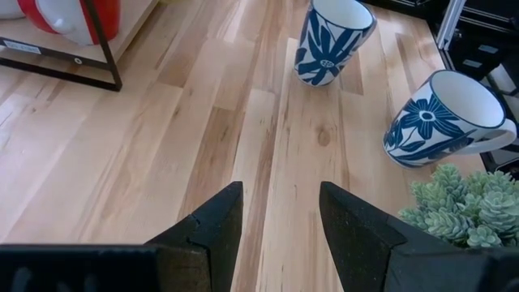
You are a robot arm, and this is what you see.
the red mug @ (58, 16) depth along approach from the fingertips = 17.8 cm
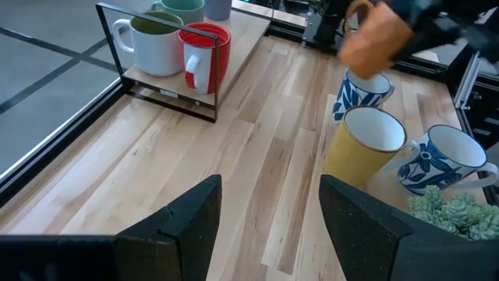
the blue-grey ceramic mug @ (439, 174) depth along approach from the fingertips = 24.9 cm
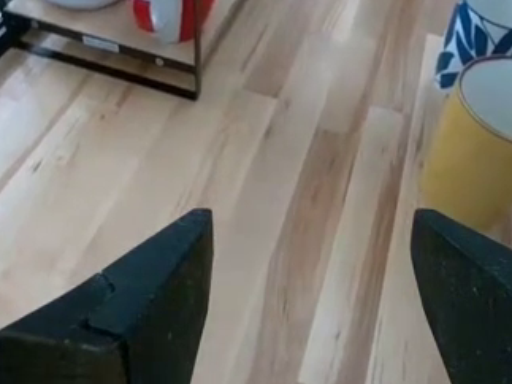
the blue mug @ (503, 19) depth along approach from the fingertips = 39.2 cm
